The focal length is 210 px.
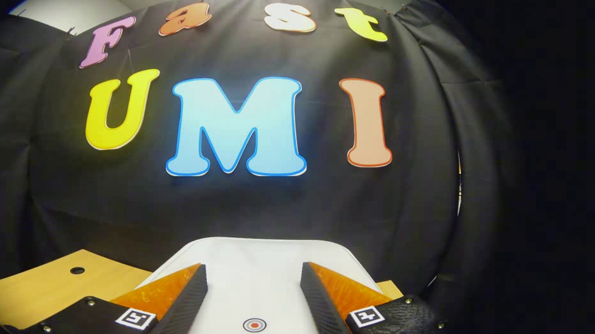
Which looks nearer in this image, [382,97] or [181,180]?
[181,180]

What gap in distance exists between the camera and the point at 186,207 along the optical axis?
17.26 inches

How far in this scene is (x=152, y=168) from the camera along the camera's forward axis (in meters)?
0.42

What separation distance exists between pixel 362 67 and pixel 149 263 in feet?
3.10

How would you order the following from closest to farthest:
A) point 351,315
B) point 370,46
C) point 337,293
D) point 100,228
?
point 351,315
point 337,293
point 100,228
point 370,46

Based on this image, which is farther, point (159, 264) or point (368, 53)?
point (368, 53)

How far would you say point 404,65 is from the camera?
58.0 centimetres

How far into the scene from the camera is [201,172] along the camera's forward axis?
439mm

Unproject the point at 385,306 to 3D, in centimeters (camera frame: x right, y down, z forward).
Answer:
(4.9, 7.4, 7.0)

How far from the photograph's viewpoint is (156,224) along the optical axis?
1.386 feet

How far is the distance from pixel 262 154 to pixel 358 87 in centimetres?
36.0

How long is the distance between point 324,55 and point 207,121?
16.03 inches

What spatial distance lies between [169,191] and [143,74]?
43.4 cm

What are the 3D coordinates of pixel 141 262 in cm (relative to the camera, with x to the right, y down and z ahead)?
(-45.7, 33.0, 41.2)

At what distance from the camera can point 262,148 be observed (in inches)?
18.24

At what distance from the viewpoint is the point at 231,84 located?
0.47m

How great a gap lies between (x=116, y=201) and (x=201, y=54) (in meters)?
0.56

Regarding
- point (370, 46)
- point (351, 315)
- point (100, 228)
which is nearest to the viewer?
point (351, 315)

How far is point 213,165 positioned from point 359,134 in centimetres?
38.7

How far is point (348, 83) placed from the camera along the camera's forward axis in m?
0.53

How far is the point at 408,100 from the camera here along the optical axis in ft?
1.86

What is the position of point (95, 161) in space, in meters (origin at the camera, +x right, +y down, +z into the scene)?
(-0.604, -0.035, 0.385)

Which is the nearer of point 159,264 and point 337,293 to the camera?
point 337,293
